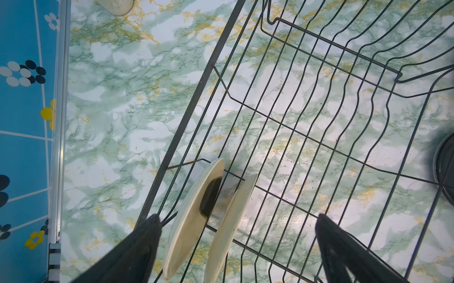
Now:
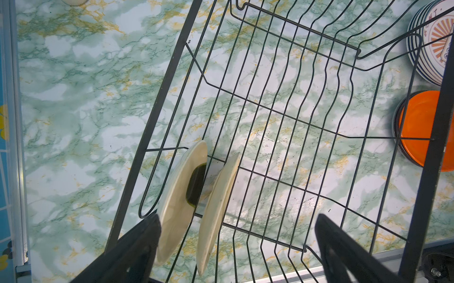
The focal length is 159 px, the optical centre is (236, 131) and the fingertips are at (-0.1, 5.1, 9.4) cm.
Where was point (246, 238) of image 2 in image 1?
[255, 258]
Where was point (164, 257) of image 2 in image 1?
[177, 264]
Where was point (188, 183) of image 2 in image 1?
[203, 194]
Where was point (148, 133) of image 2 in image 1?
[175, 143]
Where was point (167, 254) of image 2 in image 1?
[180, 261]
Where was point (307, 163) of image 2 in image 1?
[327, 189]
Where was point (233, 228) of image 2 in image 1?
[242, 246]
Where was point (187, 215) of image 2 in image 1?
[199, 225]
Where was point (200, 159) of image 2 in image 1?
[217, 173]
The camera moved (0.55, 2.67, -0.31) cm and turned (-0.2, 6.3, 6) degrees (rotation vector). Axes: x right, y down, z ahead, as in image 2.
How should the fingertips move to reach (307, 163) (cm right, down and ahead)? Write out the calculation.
Match in image 1: (327, 189)
Lens distortion: small, but non-square pixels can throw off triangulation
Depth ≈ 32.2 cm
Right of the camera ≈ 14.2 cm
Down from the camera ≈ 6.0 cm
Offset = (right, down, depth) - fingertips = (14.2, 6.0, 32.2) - (-0.1, 5.1, 9.4) = (14.3, 0.9, 22.8) cm
Is that point where the fingertips would close? no
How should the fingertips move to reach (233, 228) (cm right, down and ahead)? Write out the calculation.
Match in image 1: (242, 246)
Lens distortion: small, but non-square pixels can throw off triangulation
Depth ≈ 29.5 cm
Right of the camera ≈ -0.6 cm
Down from the camera ≈ 16.9 cm
Offset = (right, down, depth) - fingertips = (-0.6, 16.9, 29.5) - (-0.1, 5.1, 9.4) = (-0.5, 11.8, 20.1) cm
Is that point where the fingertips would close? no
